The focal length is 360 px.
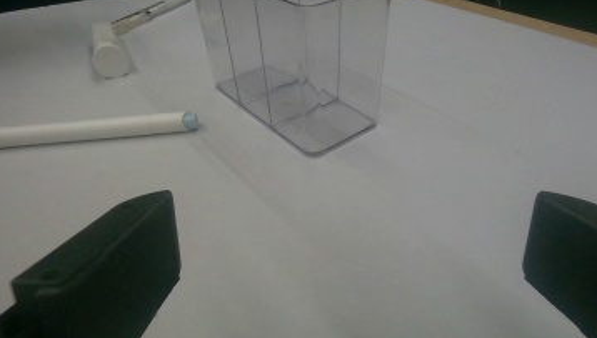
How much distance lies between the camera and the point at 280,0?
17.2 centimetres

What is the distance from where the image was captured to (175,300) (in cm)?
15.1

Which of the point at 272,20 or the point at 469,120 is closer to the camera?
the point at 272,20

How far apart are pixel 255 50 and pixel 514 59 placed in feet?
0.792

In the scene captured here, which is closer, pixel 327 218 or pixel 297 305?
pixel 297 305

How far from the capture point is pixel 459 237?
16.9 centimetres

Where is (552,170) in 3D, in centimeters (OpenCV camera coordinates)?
(14.7, 0.1, 20.2)

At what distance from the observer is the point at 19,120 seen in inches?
10.43

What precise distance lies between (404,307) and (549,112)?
19.7 cm

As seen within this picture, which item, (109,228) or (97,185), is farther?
(97,185)

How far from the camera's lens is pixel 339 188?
19.8 cm

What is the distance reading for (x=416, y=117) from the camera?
25.1cm

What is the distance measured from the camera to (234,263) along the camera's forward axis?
0.163 meters

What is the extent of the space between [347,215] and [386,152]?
0.059 m

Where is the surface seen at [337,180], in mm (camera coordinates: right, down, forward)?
(22, 7, 204)

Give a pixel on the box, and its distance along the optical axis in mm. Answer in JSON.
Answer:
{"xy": [306, 55], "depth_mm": 178}

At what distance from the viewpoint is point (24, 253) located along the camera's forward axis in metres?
0.172
